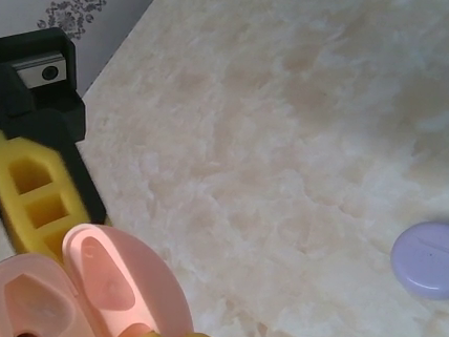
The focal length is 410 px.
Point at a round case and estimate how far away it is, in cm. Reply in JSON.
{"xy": [437, 258], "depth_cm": 24.9}
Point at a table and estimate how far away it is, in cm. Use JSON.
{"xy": [312, 103], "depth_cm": 38.1}
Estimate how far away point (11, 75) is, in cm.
12.8
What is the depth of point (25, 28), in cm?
65.6
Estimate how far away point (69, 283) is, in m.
0.106
